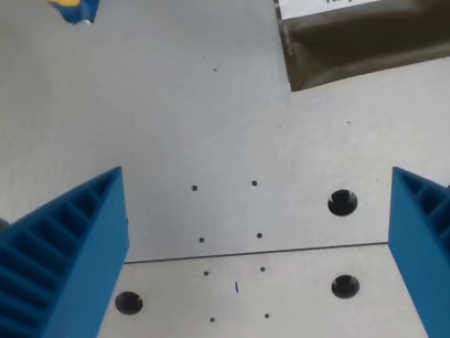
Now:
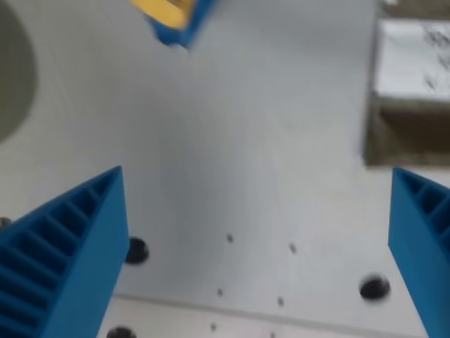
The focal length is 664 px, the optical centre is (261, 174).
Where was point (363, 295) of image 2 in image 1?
[334, 212]
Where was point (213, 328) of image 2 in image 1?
[206, 274]
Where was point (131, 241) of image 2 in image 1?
hidden
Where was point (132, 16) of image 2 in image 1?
[45, 6]
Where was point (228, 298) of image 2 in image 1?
[211, 244]
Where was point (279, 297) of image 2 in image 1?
[258, 233]
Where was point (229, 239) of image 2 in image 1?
[194, 188]
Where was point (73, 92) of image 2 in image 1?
[16, 89]
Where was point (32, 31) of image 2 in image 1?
out of view
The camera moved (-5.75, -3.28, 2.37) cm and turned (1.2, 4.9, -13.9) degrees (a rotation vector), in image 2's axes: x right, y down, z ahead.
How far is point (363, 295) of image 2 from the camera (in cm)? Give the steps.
Same point in image 1: (334, 212)
Lens distortion: small
With the camera's turn undone = (334, 212) rotated by (-1.2, -4.9, 13.9) degrees = (265, 235)
Disparity in x = 265 - 363 = -98 px
Pixels from centre = 265 - 261 = 4 px
Depth = (focal length × move right - pixels from centre × move ahead) / disparity = (664 × (-5.75) - 4 × 2.37) / (-98) = (-3818 - 9.48) / (-98) = -3827.48 / (-98) = 39.1 cm
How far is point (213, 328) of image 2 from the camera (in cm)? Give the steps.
Same point in image 1: (206, 274)
Lens distortion: small
With the camera's turn undone = (206, 274) rotated by (-1.2, -4.9, 13.9) degrees = (124, 266)
Disparity in x = 124 - 213 = -89 px
Pixels from centre = 124 - 261 = -137 px
Depth = (focal length × move right - pixels from centre × move ahead) / disparity = (664 × (-5.75) - (-137) × 2.37) / (-89) = (-3818 - (-324.69)) / (-89) = -3493.31 / (-89) = 39.3 cm
